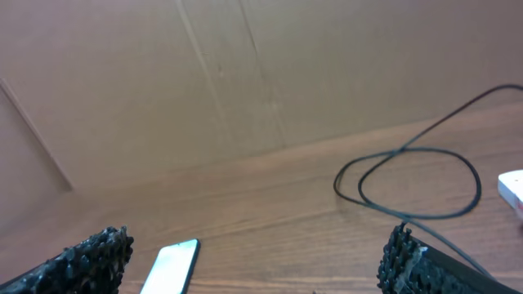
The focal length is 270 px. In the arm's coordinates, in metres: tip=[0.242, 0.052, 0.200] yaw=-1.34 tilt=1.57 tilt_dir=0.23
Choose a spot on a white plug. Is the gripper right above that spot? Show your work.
White plug: pixel (509, 179)
Where the gripper would land: below the picture
Gap right in the picture ≈ 0.250 m
Gap up in the picture ≈ 0.200 m
Picture right, in the arm's axes = (cos(yaw), sin(yaw)) = (cos(-1.34), sin(-1.34)) = (0.229, -0.973)
Picture up, in the arm's axes = (-sin(yaw), cos(yaw)) = (0.973, 0.229)
Move = gap right × picture right + gap up × picture up = 0.250 × (0.229, -0.973) + 0.200 × (0.973, 0.229) = (0.252, -0.197) m
Target = tip + move = (0.242, 0.052) + (0.252, -0.197) = (0.494, -0.145) m
Distance to move = √(0.252² + (-0.197)²) = 0.320 m
Lined up (within 0.02 m)? 0.320 ≥ 0.02, so no
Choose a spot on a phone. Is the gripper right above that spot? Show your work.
Phone: pixel (173, 266)
Where the gripper would land: below the picture
Gap right in the picture ≈ -0.213 m
Gap up in the picture ≈ 0.220 m
Picture right, in the arm's axes = (cos(yaw), sin(yaw)) = (cos(-1.34), sin(-1.34)) = (0.229, -0.973)
Picture up, in the arm's axes = (-sin(yaw), cos(yaw)) = (0.973, 0.229)
Move = gap right × picture right + gap up × picture up = -0.213 × (0.229, -0.973) + 0.220 × (0.973, 0.229) = (0.165, 0.258) m
Target = tip + move = (0.242, 0.052) + (0.165, 0.258) = (0.407, 0.310) m
Distance to move = √(0.165² + 0.258²) = 0.306 m
Lined up (within 0.02 m)? 0.306 ≥ 0.02, so no
